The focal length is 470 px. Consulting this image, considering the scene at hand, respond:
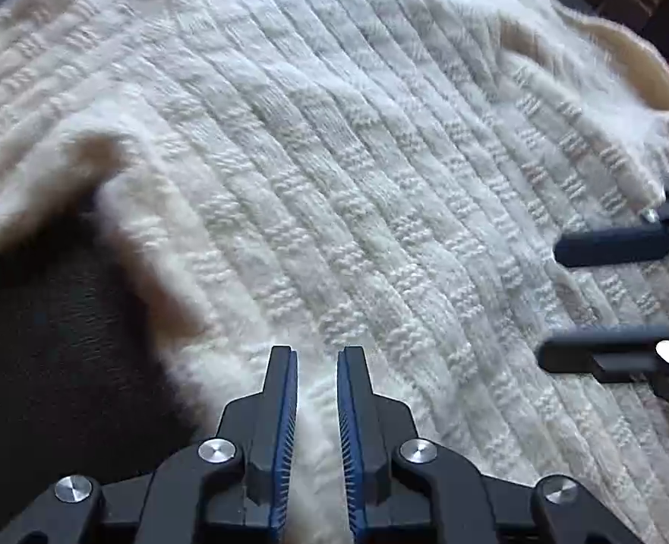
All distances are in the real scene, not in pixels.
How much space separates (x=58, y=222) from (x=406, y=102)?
17.0cm

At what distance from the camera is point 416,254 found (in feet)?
0.591

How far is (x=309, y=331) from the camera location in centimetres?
15.1

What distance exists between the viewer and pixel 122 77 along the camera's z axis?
0.550ft

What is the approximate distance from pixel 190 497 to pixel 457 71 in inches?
10.29

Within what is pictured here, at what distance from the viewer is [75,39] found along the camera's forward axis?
0.167 metres

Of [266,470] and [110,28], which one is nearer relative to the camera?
[266,470]

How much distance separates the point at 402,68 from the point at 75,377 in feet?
0.708

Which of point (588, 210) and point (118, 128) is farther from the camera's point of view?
point (588, 210)

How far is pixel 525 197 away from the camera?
0.223 meters

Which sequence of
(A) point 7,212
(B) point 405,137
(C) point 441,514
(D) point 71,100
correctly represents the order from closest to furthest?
1. (C) point 441,514
2. (A) point 7,212
3. (D) point 71,100
4. (B) point 405,137

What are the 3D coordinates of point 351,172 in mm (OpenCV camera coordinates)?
(7, -40, 187)

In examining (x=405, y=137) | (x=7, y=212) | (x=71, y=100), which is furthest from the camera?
(x=405, y=137)

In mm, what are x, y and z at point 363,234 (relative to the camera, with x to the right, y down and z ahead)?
(11, -14, 175)

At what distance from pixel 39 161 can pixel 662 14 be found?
284.4 centimetres

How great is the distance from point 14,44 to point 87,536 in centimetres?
20.5

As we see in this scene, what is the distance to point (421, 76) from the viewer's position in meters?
0.239

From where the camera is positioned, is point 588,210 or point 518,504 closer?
point 518,504

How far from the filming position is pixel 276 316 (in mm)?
149

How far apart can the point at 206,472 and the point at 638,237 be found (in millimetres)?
178

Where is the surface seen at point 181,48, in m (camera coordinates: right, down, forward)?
(-0.069, -0.101, 0.186)

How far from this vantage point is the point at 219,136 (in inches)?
6.74

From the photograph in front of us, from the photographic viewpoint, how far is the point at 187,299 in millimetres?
137
